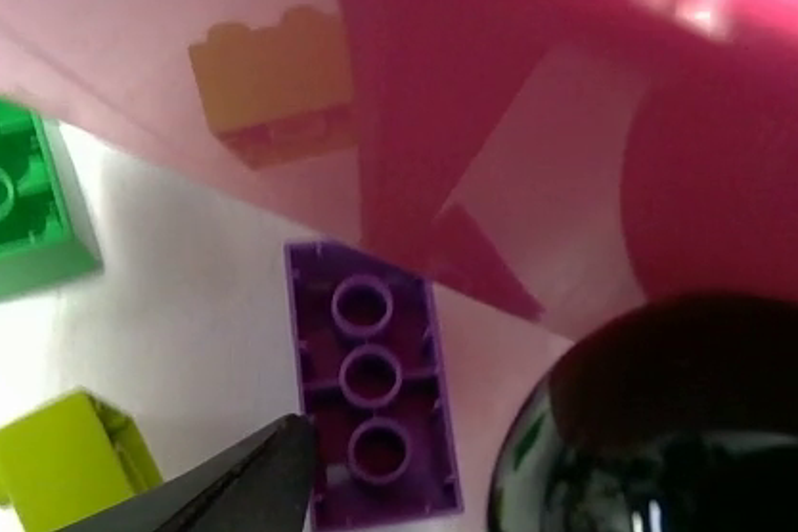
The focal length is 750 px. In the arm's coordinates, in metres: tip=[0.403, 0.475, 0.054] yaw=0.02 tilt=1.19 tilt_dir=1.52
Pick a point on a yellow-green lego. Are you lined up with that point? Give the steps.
Yellow-green lego: pixel (71, 460)
Where the gripper would land if it went straight down: (458, 442)
Gap right in the picture ≈ -0.072 m
Gap up in the picture ≈ -0.008 m
Picture right, in the arm's axes = (cos(yaw), sin(yaw)) = (cos(0.02), sin(0.02)) = (1.000, 0.020)
Picture up, in the arm's axes = (-sin(yaw), cos(yaw)) = (-0.020, 1.000)
Move = gap right × picture right + gap up × picture up = -0.072 × (1.000, 0.020) + (-0.008) × (-0.020, 1.000) = (-0.072, -0.009) m
New position = tip + move = (0.403, 0.475) + (-0.072, -0.009) = (0.331, 0.466) m
Length of the move = √((-0.072)² + (-0.009)²) = 0.073 m
Lined up (within 0.02 m)? 0.073 ≥ 0.02, so no
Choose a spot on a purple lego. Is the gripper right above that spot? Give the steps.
Purple lego: pixel (374, 397)
Where the gripper would land if it went straight down: (458, 442)
Gap right in the picture ≈ -0.018 m
Gap up in the picture ≈ 0.009 m
Picture right, in the arm's axes = (cos(yaw), sin(yaw)) = (cos(0.02), sin(0.02)) = (1.000, 0.020)
Picture up, in the arm's axes = (-sin(yaw), cos(yaw)) = (-0.020, 1.000)
Move = gap right × picture right + gap up × picture up = -0.018 × (1.000, 0.020) + 0.009 × (-0.020, 1.000) = (-0.018, 0.009) m
New position = tip + move = (0.403, 0.475) + (-0.018, 0.009) = (0.385, 0.484) m
Length of the move = √((-0.018)² + 0.009²) = 0.02012 m
Lined up (within 0.02 m)? 0.02012 ≥ 0.02, so no
